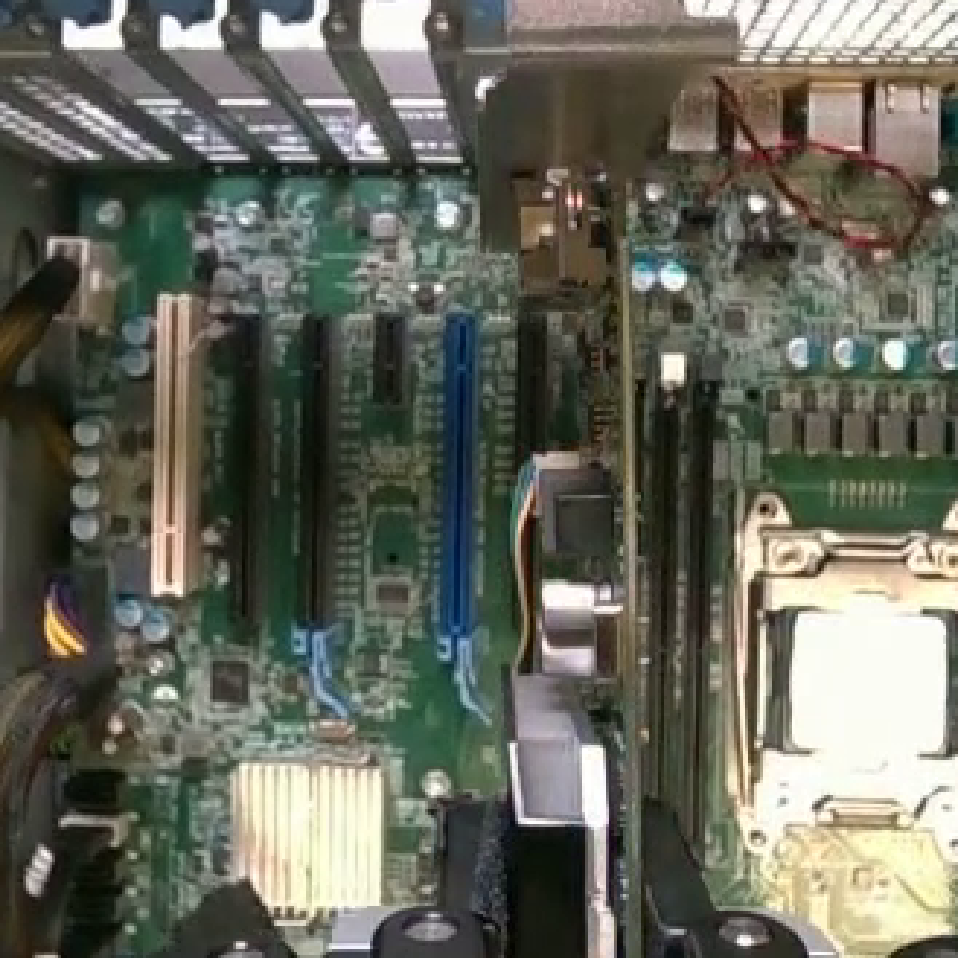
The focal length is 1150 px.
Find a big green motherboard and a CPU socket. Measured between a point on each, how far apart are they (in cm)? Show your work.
Big green motherboard: at (318, 379), depth ~ 32.8 cm
CPU socket: at (863, 633), depth ~ 31.8 cm
Offset across the image ~ 16.8 cm
Depth offset = 32.8 - 31.8 = 1.0 cm
Distance = sqrt(offset across the image**2 + depth offset**2) = sqrt(16.8**2 + 1.0**2) = 16.8 cm
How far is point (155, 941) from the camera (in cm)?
33.7
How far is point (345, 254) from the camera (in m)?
0.338
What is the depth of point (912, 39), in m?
0.272
